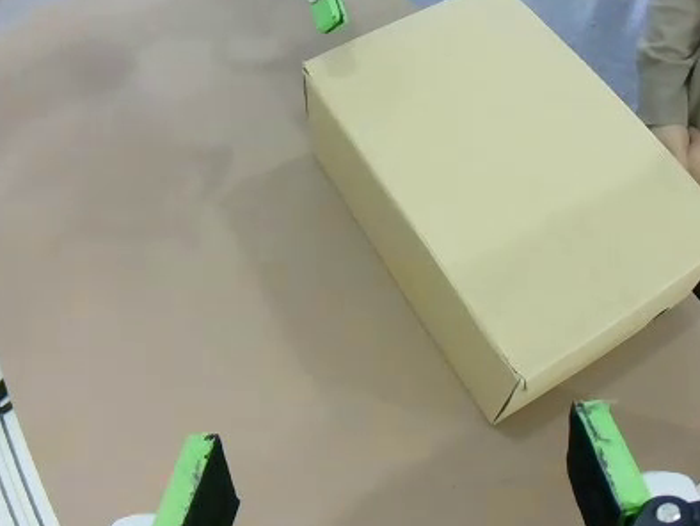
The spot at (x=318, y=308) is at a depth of 57 centimeters.
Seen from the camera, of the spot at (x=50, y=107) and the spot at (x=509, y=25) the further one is the spot at (x=50, y=107).
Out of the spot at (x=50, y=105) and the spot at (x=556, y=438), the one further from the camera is the spot at (x=50, y=105).
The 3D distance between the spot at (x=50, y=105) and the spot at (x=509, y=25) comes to 54 centimeters.
